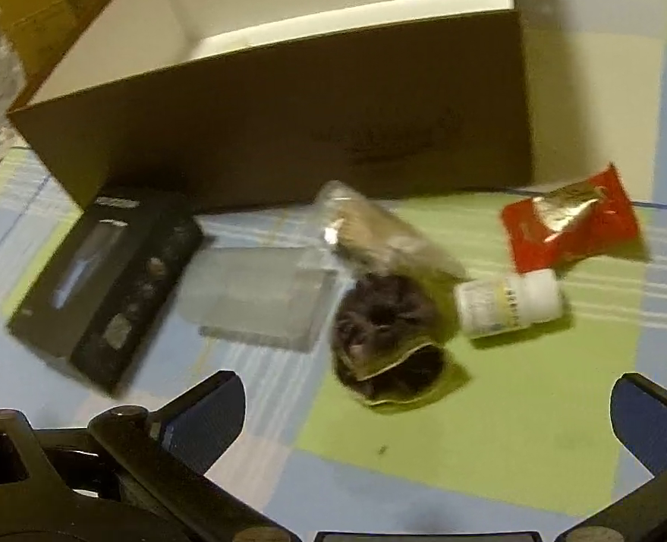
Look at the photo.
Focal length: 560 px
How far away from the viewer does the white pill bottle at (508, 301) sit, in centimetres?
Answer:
Its depth is about 24.9 cm.
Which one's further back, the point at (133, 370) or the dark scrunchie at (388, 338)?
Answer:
It's the point at (133, 370).
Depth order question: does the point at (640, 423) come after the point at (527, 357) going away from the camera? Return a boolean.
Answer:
false
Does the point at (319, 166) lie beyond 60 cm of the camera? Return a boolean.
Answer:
false
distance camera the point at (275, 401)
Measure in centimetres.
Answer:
28.6 cm, roughly.
